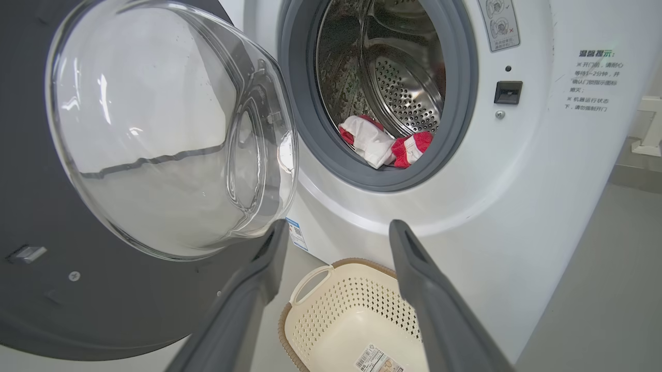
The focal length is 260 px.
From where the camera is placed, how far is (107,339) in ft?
0.686

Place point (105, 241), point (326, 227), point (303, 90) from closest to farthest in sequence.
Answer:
point (105, 241), point (303, 90), point (326, 227)

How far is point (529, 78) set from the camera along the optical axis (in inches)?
9.14

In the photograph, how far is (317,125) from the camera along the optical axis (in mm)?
530

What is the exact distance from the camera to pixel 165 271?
26.3 cm

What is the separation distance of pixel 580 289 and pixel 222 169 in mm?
775

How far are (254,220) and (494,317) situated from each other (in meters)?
0.398

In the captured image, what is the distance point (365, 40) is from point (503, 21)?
1.884 ft

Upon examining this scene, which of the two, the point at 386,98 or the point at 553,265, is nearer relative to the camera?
the point at 553,265

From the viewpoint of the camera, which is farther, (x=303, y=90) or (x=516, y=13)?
(x=303, y=90)

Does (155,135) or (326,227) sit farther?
(326,227)

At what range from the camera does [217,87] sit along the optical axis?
268mm

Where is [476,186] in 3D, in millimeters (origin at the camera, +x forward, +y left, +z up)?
(320, -184, 26)

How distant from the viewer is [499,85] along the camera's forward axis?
252mm

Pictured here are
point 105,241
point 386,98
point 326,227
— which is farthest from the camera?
point 386,98

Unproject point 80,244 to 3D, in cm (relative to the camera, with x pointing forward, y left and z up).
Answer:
(18.7, 19.4, -2.8)

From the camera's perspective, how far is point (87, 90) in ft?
0.600

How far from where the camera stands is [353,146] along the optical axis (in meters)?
0.560

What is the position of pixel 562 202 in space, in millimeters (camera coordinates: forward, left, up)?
(250, -236, 5)

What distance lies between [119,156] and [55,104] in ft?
0.167

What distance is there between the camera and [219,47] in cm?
26.7

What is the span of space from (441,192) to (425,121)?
415 mm

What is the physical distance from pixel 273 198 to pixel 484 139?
0.890ft
